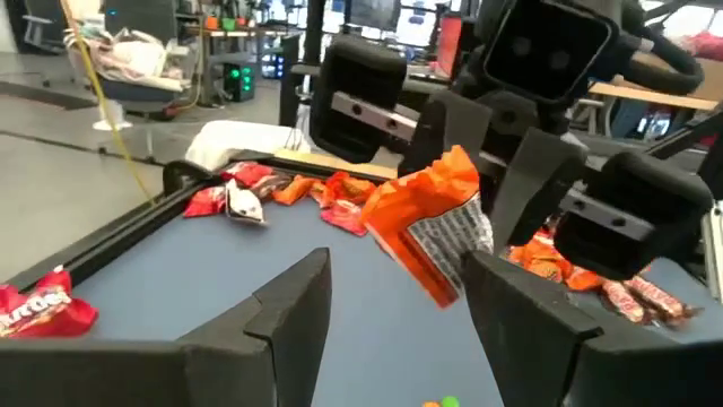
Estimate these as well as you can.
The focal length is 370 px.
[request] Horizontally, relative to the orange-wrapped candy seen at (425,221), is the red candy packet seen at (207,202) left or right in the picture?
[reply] left
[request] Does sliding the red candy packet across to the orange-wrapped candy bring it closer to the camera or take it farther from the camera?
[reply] closer
